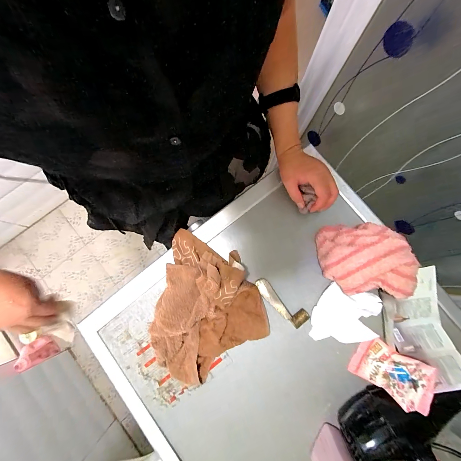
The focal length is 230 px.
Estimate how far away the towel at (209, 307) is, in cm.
40.9
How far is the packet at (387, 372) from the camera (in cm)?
37.3
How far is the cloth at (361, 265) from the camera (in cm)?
38.2
